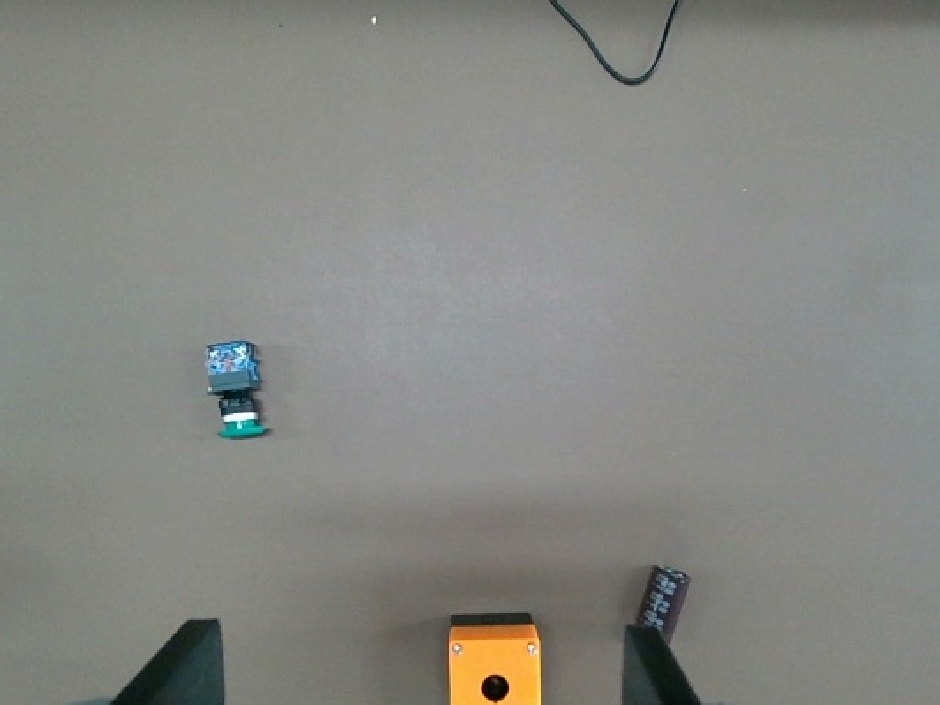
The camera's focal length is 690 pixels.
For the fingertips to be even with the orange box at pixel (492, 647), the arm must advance 14.0 inches.
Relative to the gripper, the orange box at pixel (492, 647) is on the right.
